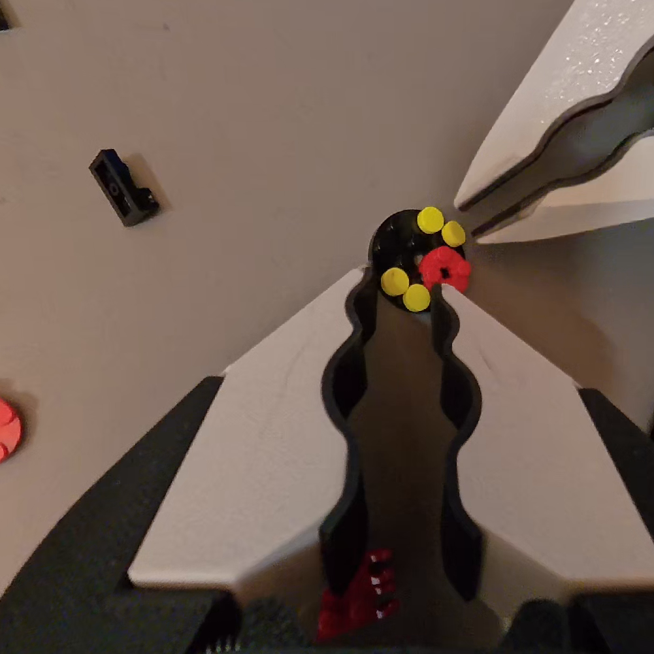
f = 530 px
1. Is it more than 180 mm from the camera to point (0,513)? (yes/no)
no
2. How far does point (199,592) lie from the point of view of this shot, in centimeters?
6.6 cm, roughly.
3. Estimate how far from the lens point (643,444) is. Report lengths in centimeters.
Estimated at 7.5 cm.
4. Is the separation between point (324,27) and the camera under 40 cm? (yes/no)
yes
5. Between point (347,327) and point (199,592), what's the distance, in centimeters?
They're about 5.8 cm apart.
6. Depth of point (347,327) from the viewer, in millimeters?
It's roughly 110 mm from the lens.
